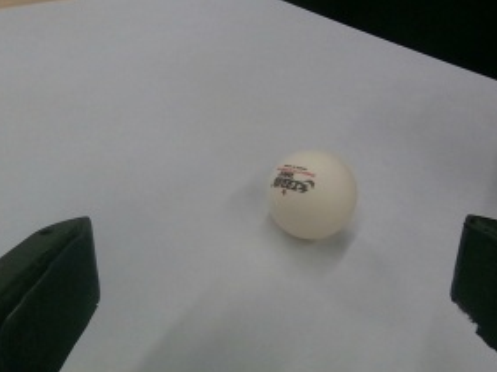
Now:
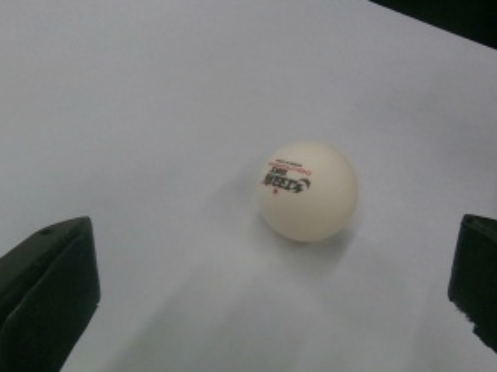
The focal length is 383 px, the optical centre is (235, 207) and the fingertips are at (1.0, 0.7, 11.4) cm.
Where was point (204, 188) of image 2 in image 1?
[217, 193]
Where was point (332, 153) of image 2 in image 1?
[334, 159]
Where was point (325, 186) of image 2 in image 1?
[328, 187]
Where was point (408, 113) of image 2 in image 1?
[402, 130]
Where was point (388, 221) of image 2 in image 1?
[386, 225]
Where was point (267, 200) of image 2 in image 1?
[276, 201]
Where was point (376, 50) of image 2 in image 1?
[373, 74]
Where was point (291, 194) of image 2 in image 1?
[297, 194]
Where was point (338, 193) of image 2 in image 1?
[339, 194]
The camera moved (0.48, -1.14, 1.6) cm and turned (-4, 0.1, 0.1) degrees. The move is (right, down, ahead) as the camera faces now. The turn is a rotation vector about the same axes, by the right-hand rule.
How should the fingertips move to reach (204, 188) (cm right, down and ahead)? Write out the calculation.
Match in image 1: (217, 193)
Lens distortion: small
With the camera's turn undone = (217, 193) rotated by (4, -0.1, -0.1) degrees = (216, 166)
Shift in y = 166 - 188 = -22 px
Pixels from centre = 166 - 207 = -41 px
Depth = (focal length * move down - pixels from centre * move ahead) / shift = (383 * (-1.14) - (-41) * 1.6) / (-22) = (-436.62 - (-65.6)) / (-22) = -371.02 / (-22) = 16.9 cm
Right of the camera = (x - centre x) * depth / focal length = (204 - 235) * 16.9 / 383 = -1.4 cm
Down from the camera = (y - centre y) * depth / focal length = (188 - 207) * 16.9 / 383 = -0.8 cm
From the fingertips = (right, down, depth) - fingertips = (-1.4, -0.8, 16.9) - (1.0, 0.7, 11.4) = (-2.4, -1.5, 5.5) cm
Between the fingers? no
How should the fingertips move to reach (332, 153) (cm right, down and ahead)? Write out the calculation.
Match in image 1: (334, 159)
Lens distortion: small
With the camera's turn undone = (334, 159) rotated by (4, -0.1, -0.1) degrees = (334, 131)
Shift in y = 131 - 153 = -22 px
Pixels from centre = 131 - 207 = -76 px
Depth = (focal length * move down - pixels from centre * move ahead) / shift = (383 * (-1.14) - (-76) * 1.6) / (-22) = (-436.62 - (-121.6)) / (-22) = -315.02 / (-22) = 14.3 cm
Right of the camera = (x - centre x) * depth / focal length = (332 - 235) * 14.3 / 383 = 3.6 cm
Down from the camera = (y - centre y) * depth / focal length = (153 - 207) * 14.3 / 383 = -2.0 cm
From the fingertips = (right, down, depth) - fingertips = (3.6, -2.0, 14.3) - (1.0, 0.7, 11.4) = (2.6, -2.7, 2.9) cm
Between the fingers? no
